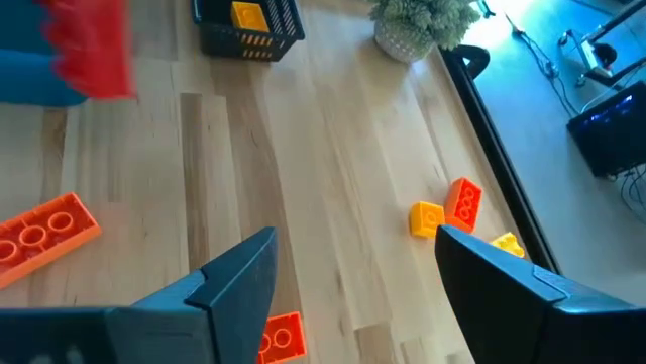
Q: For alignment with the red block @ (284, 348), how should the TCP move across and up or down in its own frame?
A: In the tool frame, pointing the fingers straight at the red block @ (284, 348) calls for a shift of 1.8 in to the left and 5.8 in down.
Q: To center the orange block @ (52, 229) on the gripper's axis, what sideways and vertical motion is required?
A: Shift 7.8 in to the left and 2.0 in down.
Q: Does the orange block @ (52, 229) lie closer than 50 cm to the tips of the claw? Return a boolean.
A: true
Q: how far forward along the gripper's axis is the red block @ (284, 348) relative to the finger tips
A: 3.5 in along the approach axis.
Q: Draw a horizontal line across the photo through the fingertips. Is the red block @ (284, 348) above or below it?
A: In the photo, the red block @ (284, 348) is below the fingertips.
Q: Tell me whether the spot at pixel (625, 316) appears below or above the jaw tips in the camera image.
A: The spot at pixel (625, 316) appears below the jaw tips in the camera image.
